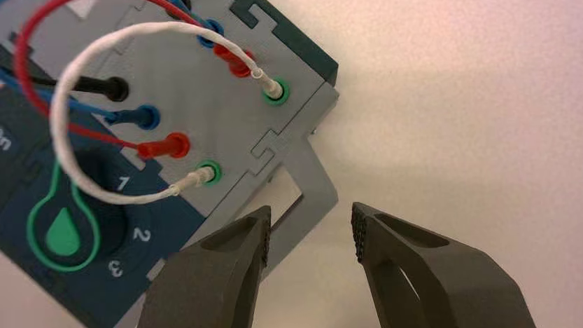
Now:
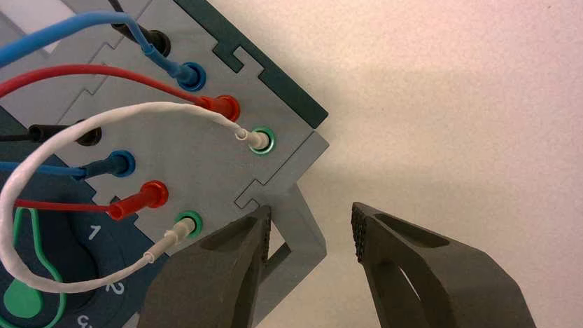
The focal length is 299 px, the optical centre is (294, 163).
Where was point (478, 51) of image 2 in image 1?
[484, 49]
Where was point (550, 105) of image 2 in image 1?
[559, 103]
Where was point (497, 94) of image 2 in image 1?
[504, 91]
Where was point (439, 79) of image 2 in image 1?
[445, 76]
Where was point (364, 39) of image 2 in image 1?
[371, 36]
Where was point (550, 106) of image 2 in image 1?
[559, 104]
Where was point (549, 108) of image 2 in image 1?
[557, 107]
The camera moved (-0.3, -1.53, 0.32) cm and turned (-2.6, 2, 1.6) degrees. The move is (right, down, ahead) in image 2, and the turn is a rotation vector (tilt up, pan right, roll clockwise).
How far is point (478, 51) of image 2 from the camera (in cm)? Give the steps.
Same point in image 1: (484, 49)
Lens distortion: small
Corrected for the turn = (484, 49) rotated by (2.6, -2, -1.6) degrees = (470, 31)
Parallax in y = 31 - 51 = -20 px
Pixels from centre = 31 - 163 = -132 px
Depth = (focal length × move down - pixels from centre × move ahead) / parallax = (299 × (-1.53) - (-132) × 0.32) / (-20) = (-457.47 - (-42.24)) / (-20) = -415.23 / (-20) = 20.8 cm
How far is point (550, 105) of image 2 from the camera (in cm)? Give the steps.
Same point in image 1: (559, 103)
Lens distortion: small
Corrected for the turn = (559, 103) rotated by (2.6, -2, -1.6) degrees = (542, 84)
Parallax in y = 84 - 105 = -21 px
Pixels from centre = 84 - 163 = -79 px
Depth = (focal length × move down - pixels from centre × move ahead) / parallax = (299 × (-1.53) - (-79) × 0.32) / (-21) = (-457.47 - (-25.28)) / (-21) = -432.19 / (-21) = 20.6 cm
